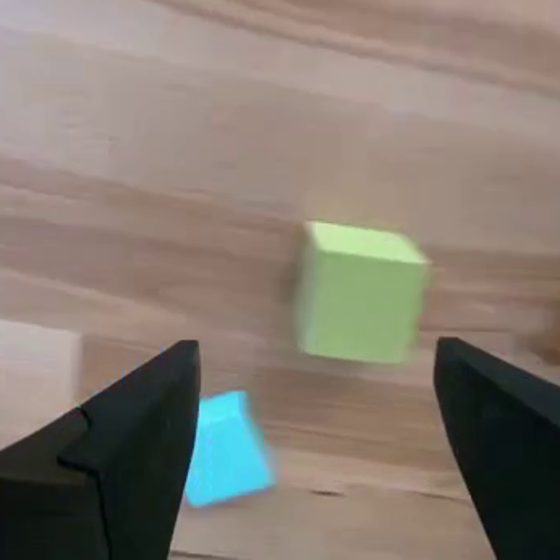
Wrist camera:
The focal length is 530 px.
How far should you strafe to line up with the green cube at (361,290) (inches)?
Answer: 0.5 in right.
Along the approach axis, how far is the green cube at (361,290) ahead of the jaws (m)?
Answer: ~0.031 m.
